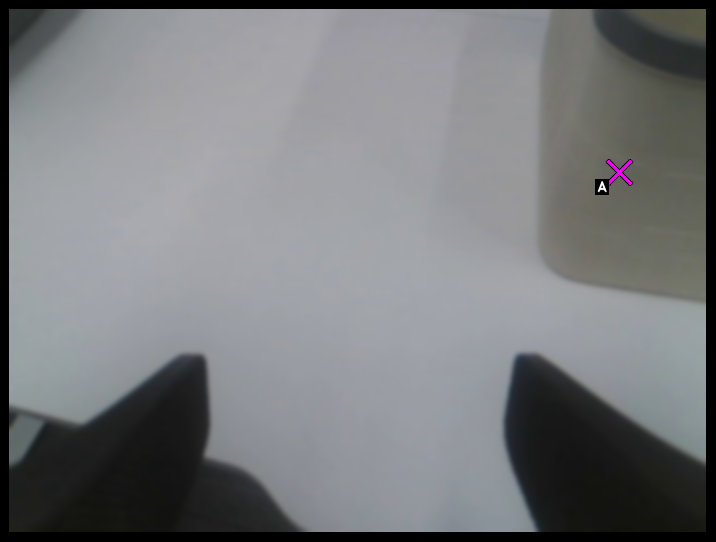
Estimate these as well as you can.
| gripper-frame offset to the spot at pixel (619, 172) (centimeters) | right by 16, up by 0, forward by 21 |
